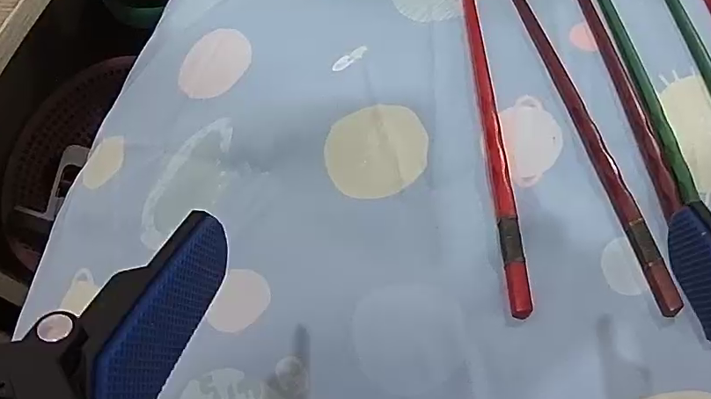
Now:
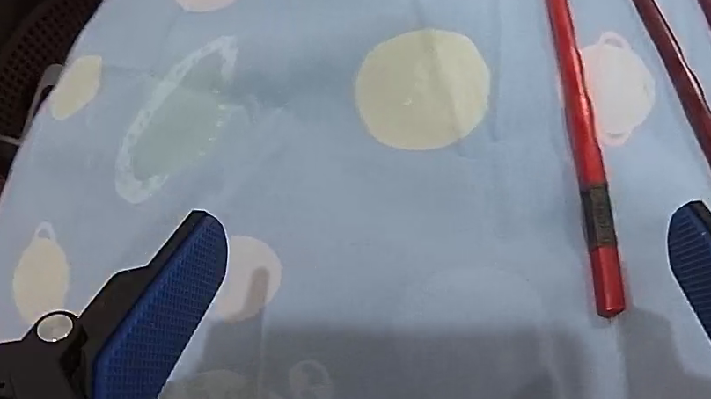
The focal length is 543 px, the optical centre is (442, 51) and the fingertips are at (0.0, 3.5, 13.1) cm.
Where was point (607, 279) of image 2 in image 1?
[517, 289]
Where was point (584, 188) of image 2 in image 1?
[499, 220]
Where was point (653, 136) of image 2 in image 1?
[560, 176]
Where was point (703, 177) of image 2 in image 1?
[602, 205]
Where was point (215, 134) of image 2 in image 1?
[217, 194]
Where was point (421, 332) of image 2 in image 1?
[373, 335]
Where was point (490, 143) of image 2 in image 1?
[427, 191]
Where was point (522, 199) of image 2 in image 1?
[452, 232]
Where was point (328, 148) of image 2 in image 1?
[303, 201]
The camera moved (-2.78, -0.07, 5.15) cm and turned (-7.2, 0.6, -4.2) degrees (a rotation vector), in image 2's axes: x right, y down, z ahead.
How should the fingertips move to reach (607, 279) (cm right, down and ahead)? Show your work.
In image 1: (517, 289)
Lens distortion: too large to triangulate
Estimated depth: about 14.1 cm
Right of the camera: about 4.7 cm
Down from the camera: about 6.6 cm
From the fingertips = (right, down, depth) - fingertips = (4.7, 6.6, 14.1) - (0.0, 3.5, 13.1) = (4.7, 3.1, 1.0) cm
Would the fingertips close on that exact spot? no
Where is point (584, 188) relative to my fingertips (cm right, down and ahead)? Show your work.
In image 1: (499, 220)
Lens distortion: small
Without the rotation = (499, 220) rotated by (7.2, -0.6, 4.2) degrees = (482, 151)
Parallax in x = 482 - 584 = -102 px
Pixels from centre = 482 - 442 = 40 px
Depth = (focal length * move right - pixels from centre * move ahead) / parallax = (543 * (-2.78) - 40 * 5.15) / (-102) = (-1509.54 - 206) / (-102) = -1715.54 / (-102) = 16.8 cm
Right of the camera: about 4.6 cm
Down from the camera: about 4.5 cm
From the fingertips = (right, down, depth) - fingertips = (4.6, 4.5, 16.8) - (0.0, 3.5, 13.1) = (4.6, 1.0, 3.7) cm
Would the fingertips close on that exact spot? no
